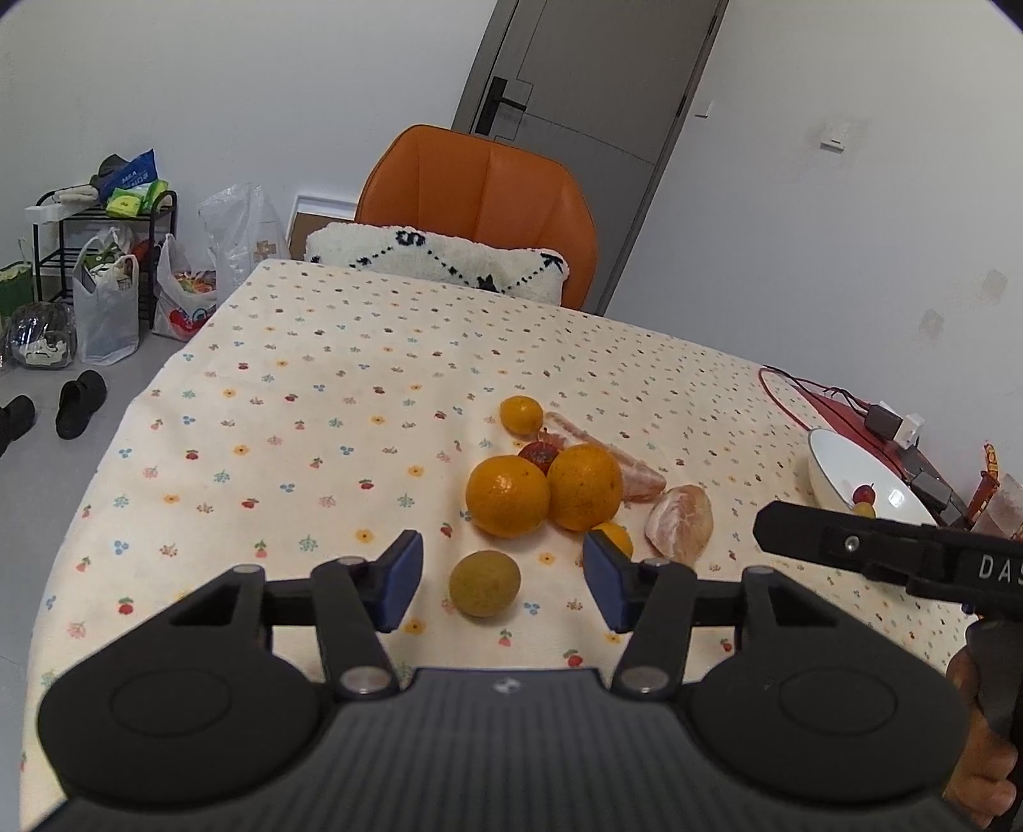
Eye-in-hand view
Q: Is the yellow-green fruit at 484,582 slimmer than 1.5 cm? Answer yes or no.
A: no
Q: Across the image, toward the yellow-green fruit at 484,582, which way does the dotted cloth at 328,417 need to go? Left or right?
A: right
Q: Which direction in the image, down or up, should the dotted cloth at 328,417 be moved toward the yellow-green fruit at 484,582?
A: down
